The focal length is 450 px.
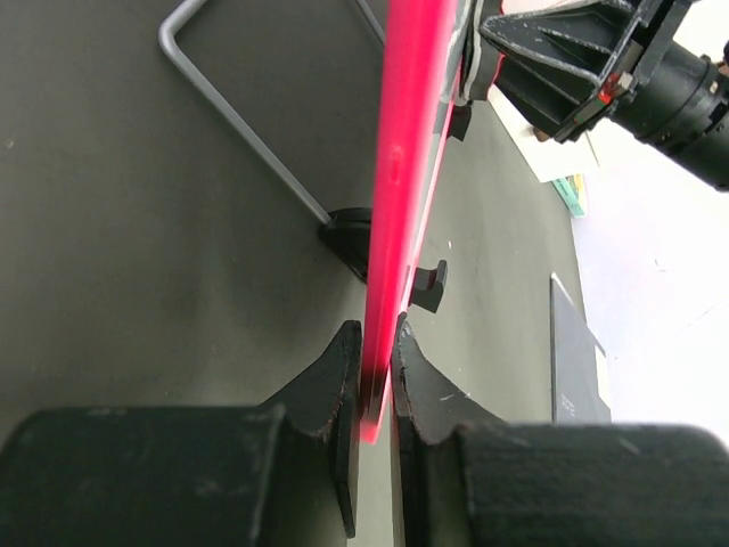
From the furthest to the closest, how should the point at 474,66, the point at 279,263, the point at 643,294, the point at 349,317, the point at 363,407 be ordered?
the point at 643,294, the point at 474,66, the point at 349,317, the point at 279,263, the point at 363,407

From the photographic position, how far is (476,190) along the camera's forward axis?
0.39 metres

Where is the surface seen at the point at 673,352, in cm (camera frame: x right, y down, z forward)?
(48.4, 12.5, 70.3)

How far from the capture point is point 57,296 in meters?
0.11

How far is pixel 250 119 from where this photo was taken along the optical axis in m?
0.18

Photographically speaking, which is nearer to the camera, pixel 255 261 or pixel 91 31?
pixel 91 31

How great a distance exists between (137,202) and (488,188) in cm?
34.7

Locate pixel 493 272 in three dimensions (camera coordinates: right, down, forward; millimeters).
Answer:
(110, -1, 398)

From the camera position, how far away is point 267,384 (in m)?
0.17

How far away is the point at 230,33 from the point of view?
179 millimetres

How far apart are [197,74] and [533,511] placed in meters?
0.17

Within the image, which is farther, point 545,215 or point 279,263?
point 545,215

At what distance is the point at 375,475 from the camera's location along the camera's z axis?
0.694 ft

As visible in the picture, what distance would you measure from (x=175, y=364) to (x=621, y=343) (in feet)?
2.56

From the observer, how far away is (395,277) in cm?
8.8

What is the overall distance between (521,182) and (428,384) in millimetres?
489

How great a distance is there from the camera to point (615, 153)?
1.804 ft

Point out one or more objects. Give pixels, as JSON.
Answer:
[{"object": "wire stand", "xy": [245, 130]}]
